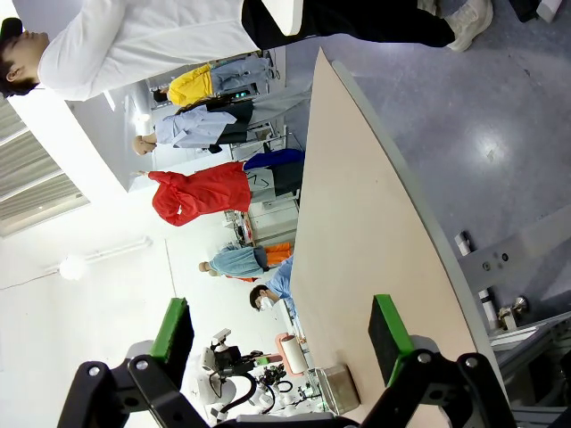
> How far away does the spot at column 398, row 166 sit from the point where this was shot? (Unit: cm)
28.0
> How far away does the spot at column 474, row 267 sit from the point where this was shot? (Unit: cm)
31.4
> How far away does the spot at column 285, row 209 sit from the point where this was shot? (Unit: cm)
454.9
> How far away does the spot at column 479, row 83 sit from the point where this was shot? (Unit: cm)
96.3
